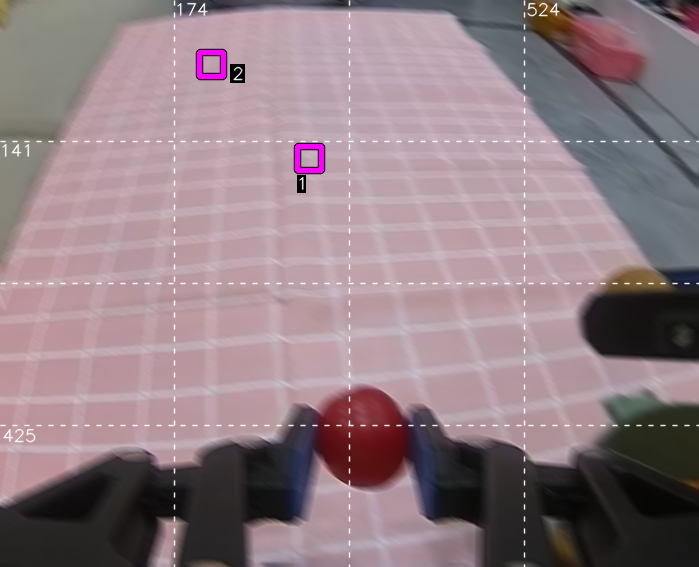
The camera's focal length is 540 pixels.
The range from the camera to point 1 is 54 cm.
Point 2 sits 71 cm from the camera.
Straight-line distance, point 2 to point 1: 30 cm.
